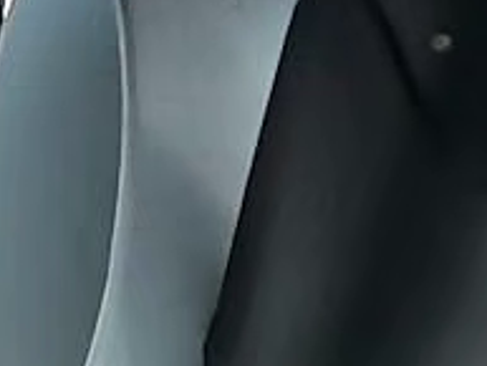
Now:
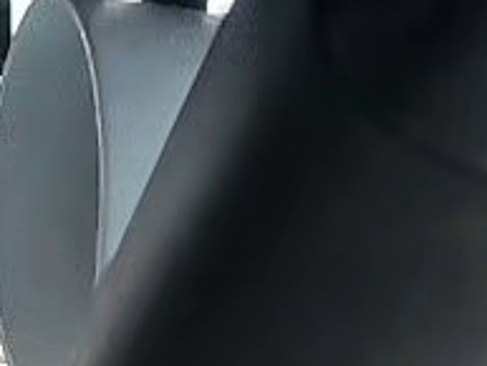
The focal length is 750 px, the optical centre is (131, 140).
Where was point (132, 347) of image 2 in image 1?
on the gripper
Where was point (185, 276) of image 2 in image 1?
on the gripper
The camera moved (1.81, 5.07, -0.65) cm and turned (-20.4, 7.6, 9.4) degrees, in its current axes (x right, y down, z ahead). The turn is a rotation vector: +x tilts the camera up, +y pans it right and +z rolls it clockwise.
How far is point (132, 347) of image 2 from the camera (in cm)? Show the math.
Same point in image 1: it moves with the camera, so can't triangulate
Depth ≈ 6.1 cm
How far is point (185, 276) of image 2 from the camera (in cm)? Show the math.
Same point in image 1: it moves with the camera, so can't triangulate
Depth ≈ 5.7 cm
